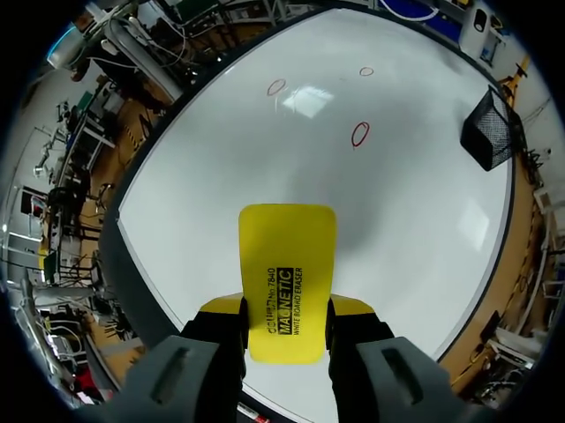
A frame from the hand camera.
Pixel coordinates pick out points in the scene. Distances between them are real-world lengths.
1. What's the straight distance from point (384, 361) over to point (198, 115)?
375 millimeters
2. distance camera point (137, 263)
241 millimeters
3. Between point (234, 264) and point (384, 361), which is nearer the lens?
point (384, 361)
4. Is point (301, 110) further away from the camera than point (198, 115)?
nope
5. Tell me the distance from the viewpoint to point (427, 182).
174 millimeters
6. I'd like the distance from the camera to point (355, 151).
199 millimeters
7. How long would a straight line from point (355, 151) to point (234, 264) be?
194 millimeters
